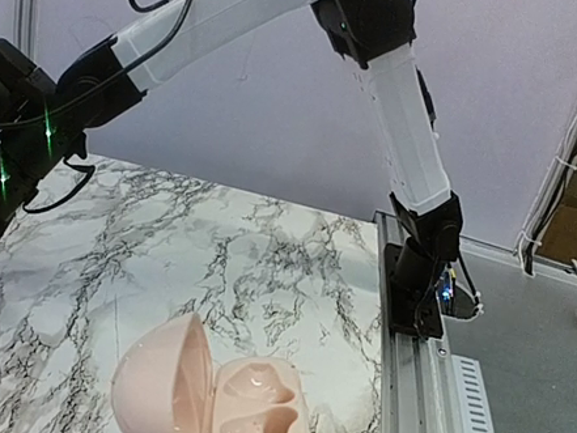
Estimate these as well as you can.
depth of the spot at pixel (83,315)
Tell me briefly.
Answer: Its depth is about 406 millimeters.
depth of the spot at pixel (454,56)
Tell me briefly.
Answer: That's 634 millimeters.
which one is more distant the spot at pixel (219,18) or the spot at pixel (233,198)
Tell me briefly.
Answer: It's the spot at pixel (233,198).
